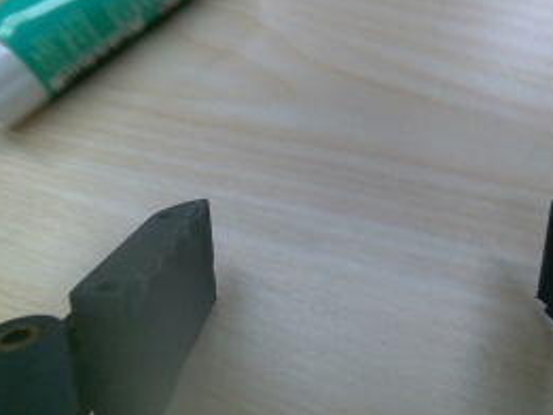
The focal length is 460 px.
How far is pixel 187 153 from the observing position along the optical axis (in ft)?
0.429

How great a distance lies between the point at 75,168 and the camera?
0.131 m

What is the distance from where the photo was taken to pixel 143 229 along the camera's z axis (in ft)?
0.273

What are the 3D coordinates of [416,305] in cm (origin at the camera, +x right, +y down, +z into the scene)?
(3.3, 2.3, 10.6)

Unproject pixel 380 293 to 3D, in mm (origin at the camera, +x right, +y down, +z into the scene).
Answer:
(25, 20, 108)

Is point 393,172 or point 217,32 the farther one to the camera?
point 217,32

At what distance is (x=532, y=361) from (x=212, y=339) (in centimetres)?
7.2

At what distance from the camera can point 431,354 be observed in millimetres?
100

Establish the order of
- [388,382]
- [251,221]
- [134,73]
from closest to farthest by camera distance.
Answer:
[388,382], [251,221], [134,73]

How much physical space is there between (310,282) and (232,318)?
20mm

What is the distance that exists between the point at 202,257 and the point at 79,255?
46mm

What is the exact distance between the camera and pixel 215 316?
10.9 centimetres

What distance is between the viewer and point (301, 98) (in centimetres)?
13.7

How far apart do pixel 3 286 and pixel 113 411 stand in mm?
63

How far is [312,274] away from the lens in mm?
112

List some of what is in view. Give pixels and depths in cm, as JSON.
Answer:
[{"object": "stick", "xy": [81, 17], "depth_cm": 13.1}]

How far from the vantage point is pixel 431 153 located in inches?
4.89

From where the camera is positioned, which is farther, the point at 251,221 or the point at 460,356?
the point at 251,221
